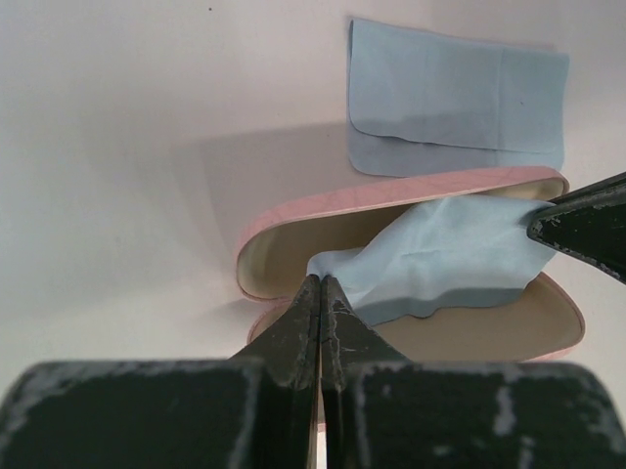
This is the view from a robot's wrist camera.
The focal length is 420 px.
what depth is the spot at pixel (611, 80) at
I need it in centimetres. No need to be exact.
26 cm
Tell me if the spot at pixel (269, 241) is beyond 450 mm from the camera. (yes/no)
No
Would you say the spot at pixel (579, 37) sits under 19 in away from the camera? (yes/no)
Yes
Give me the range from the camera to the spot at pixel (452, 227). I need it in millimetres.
180 mm
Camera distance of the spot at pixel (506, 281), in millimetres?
197 mm
